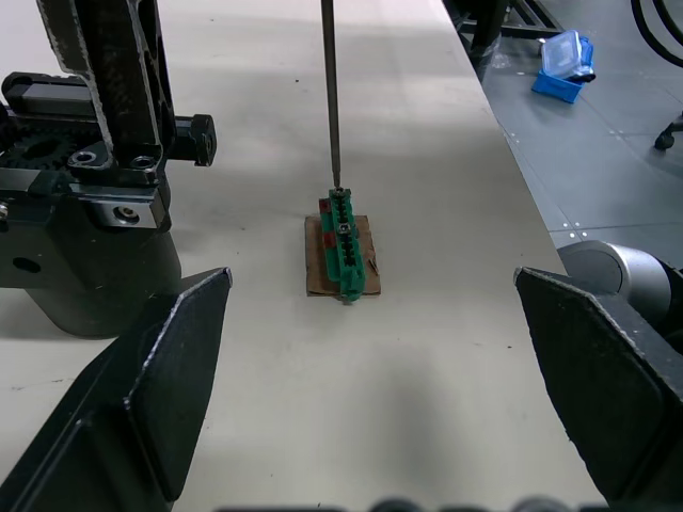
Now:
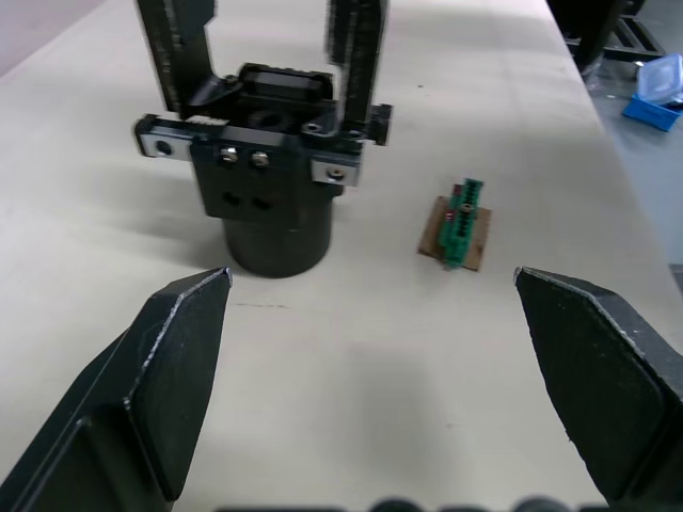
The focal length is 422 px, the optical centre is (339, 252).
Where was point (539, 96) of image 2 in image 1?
[428, 82]
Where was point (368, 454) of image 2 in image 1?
out of view
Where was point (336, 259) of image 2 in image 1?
hidden
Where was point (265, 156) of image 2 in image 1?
[4, 207]
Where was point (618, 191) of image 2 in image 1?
[511, 181]
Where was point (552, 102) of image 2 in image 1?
[441, 88]
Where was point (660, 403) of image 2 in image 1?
on the gripper
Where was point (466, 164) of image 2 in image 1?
[347, 167]
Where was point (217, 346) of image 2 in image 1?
on the gripper
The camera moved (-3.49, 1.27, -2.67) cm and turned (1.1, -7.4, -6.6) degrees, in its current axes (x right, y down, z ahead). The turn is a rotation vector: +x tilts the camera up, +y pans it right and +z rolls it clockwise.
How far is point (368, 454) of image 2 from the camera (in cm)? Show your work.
In image 1: out of view, so can't triangulate
Depth by eye ≈ 13.1 cm
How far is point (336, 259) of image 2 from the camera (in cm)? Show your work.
In image 1: hidden, so can't triangulate
Depth by eye ≈ 18.3 cm
